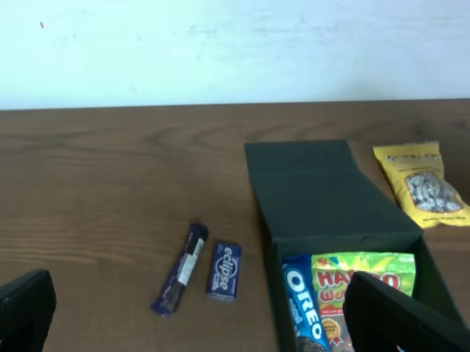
### Advance the TCP 70 cm along its approach direction: would it remain short of the blue Eclipse gum box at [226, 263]?
[A] No
[B] Yes
[A] No

### Measure the sideways offset of the blue Eclipse gum box from the jaws.
[A] left by 4.2 cm
[B] right by 4.2 cm
[B] right by 4.2 cm

### how much further does the gripper need to advance to be level with the blue Oreo packet at [296, 264]
[A] 102.7 cm
[B] 26.7 cm
[C] 52.4 cm
[D] 13.6 cm
[B] 26.7 cm

### Estimate the left/right move needed to align the gripper with the blue Oreo packet at [296, 264].
[A] right by 13.6 cm
[B] left by 13.6 cm
[A] right by 13.6 cm

